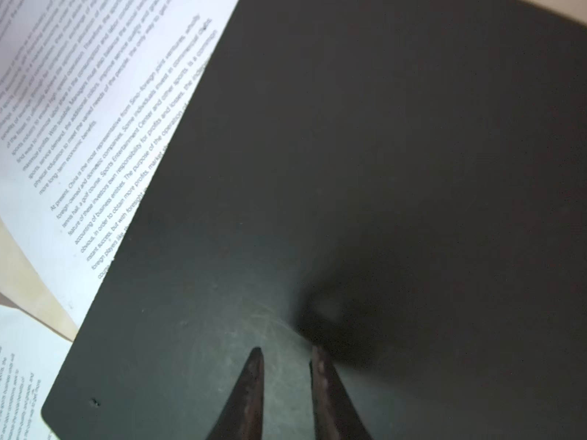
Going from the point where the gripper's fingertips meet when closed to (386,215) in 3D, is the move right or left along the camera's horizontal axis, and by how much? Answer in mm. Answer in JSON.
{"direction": "right", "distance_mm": 44}

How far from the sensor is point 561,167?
0.311 feet

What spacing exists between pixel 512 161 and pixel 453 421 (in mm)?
102

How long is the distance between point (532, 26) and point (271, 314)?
0.501 feet

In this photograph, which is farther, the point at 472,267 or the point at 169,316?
the point at 169,316

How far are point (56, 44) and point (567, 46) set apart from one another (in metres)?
0.251

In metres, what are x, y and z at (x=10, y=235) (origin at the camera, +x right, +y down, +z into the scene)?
(-0.188, 0.009, 0.157)

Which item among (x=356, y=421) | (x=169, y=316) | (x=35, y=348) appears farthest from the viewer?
(x=35, y=348)

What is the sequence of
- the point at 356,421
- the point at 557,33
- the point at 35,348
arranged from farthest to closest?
1. the point at 35,348
2. the point at 557,33
3. the point at 356,421

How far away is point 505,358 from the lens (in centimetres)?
10.0

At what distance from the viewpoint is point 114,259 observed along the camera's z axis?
139 mm

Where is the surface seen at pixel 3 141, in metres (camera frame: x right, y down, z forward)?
(-0.190, -0.048, 0.155)

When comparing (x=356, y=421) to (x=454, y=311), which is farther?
(x=454, y=311)

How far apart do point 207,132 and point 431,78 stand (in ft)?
0.340

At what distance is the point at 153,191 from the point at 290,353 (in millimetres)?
107

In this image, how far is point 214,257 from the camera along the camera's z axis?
0.412 feet

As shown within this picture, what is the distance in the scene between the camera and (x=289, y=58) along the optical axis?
0.115 m

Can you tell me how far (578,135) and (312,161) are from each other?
98 millimetres

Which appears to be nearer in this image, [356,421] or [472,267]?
[356,421]

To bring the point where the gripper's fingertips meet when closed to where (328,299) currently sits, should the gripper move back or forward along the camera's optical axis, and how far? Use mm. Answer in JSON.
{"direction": "forward", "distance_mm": 20}

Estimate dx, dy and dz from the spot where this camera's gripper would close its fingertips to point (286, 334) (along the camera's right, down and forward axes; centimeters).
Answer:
(0.0, 0.1, 2.5)

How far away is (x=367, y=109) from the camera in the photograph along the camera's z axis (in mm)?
108

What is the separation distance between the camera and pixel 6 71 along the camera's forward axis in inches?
6.01

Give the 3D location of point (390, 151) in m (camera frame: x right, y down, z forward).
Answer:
(0.041, -0.027, 0.107)

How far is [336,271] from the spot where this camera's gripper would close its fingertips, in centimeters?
4.2

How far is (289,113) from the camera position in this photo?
116 millimetres

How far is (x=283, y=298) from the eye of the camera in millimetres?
119
